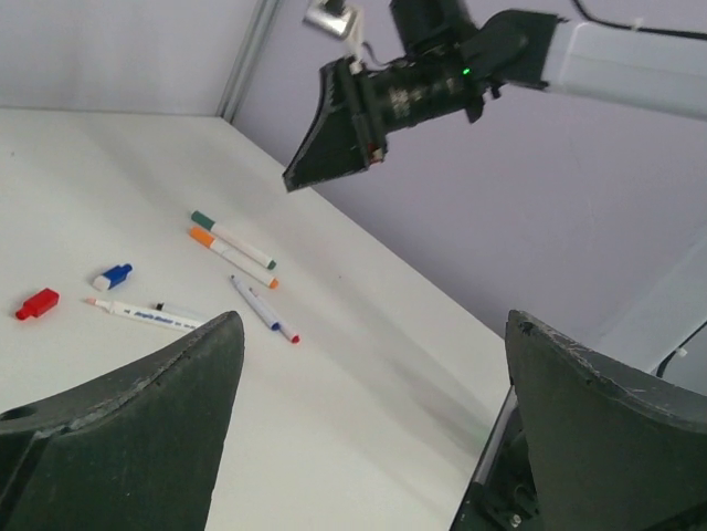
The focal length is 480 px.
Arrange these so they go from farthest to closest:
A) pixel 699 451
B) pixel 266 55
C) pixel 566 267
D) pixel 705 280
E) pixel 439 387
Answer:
1. pixel 266 55
2. pixel 566 267
3. pixel 439 387
4. pixel 705 280
5. pixel 699 451

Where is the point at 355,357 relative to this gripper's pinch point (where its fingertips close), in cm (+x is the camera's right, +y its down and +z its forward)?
(-0.4, 8.7, 39.4)

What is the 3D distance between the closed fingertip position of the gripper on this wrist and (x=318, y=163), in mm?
318

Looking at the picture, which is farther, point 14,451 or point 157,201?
point 157,201

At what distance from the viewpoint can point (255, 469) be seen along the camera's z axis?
0.377 m

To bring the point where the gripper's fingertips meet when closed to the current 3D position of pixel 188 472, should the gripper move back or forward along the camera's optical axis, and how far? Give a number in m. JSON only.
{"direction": "back", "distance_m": 0.041}

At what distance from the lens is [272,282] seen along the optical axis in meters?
0.574

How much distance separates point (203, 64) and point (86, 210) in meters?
0.430

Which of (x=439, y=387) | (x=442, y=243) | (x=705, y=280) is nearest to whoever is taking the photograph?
(x=705, y=280)

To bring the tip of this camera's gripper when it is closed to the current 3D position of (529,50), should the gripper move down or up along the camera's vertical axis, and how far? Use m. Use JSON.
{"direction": "up", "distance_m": 0.194}

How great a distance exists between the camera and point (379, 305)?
658 millimetres

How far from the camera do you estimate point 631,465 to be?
0.241 ft

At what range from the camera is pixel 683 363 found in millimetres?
682

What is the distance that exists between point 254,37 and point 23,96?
40.1 cm

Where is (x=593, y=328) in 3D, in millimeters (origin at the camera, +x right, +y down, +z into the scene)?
(387, 100, 740)

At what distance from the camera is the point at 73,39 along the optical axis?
0.641 metres

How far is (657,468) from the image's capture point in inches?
2.61

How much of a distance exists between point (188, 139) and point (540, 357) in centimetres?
76.2

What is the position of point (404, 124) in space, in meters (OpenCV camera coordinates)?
(0.049, -0.132, 0.443)

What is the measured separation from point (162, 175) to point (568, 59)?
520 millimetres

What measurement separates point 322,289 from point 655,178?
499 mm

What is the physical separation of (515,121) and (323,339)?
1.498 ft

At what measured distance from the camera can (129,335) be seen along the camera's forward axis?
1.390ft

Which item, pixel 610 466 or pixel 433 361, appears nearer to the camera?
pixel 610 466

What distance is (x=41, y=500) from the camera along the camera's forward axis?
0.063 metres

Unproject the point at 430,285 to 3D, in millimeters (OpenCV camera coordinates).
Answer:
(128, 34, 780)

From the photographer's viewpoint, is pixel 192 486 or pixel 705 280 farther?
pixel 705 280
